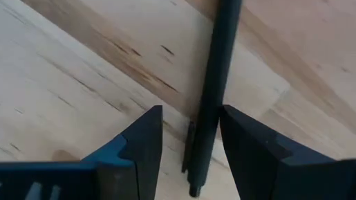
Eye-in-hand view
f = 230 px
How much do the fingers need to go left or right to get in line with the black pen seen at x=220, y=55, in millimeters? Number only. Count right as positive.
+10
